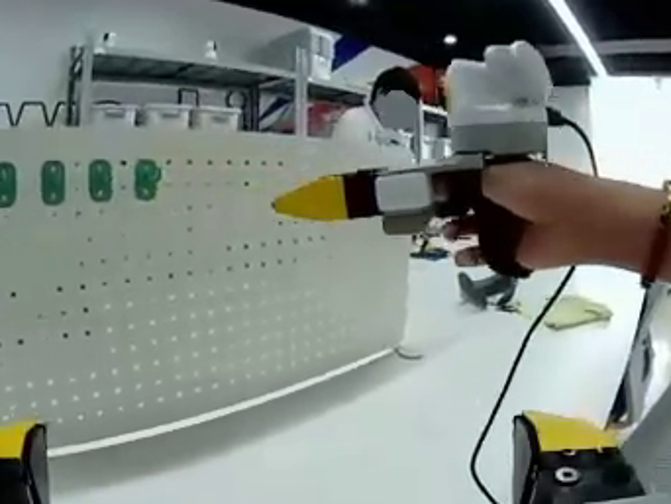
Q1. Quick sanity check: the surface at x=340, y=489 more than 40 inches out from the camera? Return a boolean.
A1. False

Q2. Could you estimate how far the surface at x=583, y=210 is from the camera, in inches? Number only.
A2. 8.9

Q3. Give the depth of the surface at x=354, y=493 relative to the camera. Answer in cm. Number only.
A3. 38.4

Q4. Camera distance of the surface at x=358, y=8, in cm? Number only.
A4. 375.6

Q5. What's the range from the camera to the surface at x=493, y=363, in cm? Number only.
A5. 70.0

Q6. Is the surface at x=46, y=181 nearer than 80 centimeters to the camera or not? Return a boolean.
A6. True

